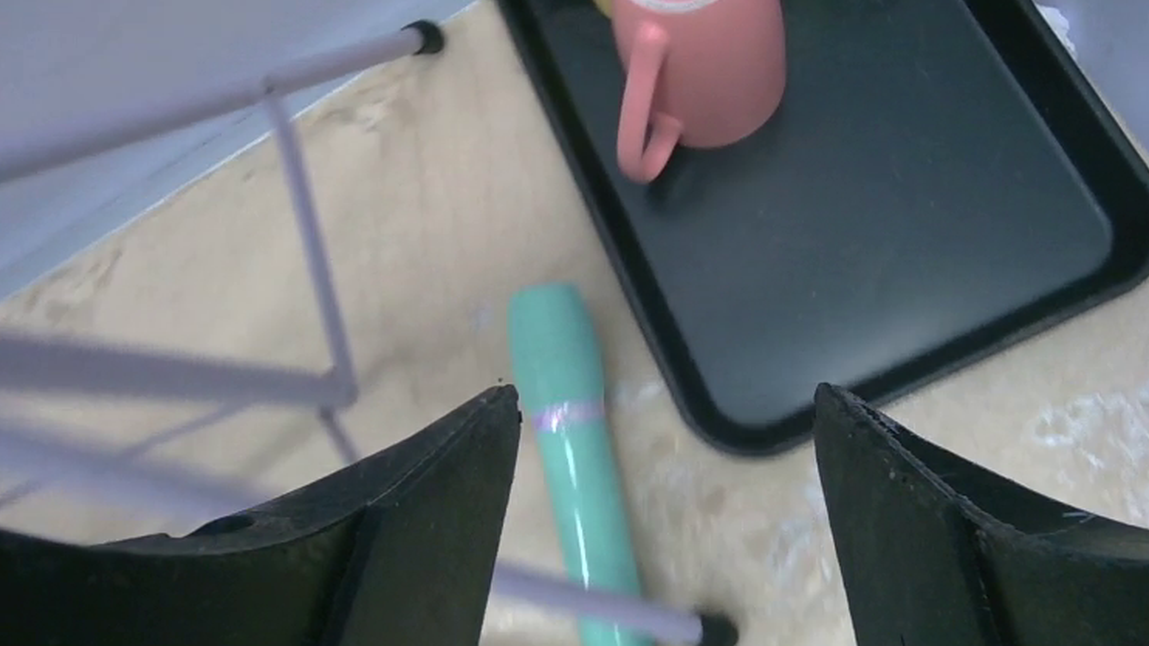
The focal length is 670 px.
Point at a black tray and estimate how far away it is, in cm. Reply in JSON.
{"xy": [928, 202], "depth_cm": 33.9}
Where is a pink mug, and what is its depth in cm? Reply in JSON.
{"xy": [699, 34], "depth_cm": 28.0}
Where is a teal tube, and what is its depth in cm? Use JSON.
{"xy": [579, 465], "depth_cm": 31.2}
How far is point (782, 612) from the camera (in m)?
0.317
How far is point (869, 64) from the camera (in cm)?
35.8
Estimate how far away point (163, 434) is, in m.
0.395
